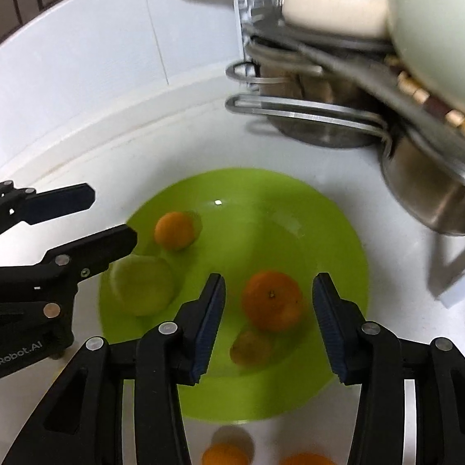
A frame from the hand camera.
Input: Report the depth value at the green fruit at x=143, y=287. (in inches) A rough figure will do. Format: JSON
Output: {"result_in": 6}
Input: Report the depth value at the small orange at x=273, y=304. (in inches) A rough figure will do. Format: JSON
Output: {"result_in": 6}
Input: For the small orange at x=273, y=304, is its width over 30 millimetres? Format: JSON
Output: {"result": true}
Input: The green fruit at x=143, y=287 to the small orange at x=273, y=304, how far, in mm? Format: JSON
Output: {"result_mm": 89}
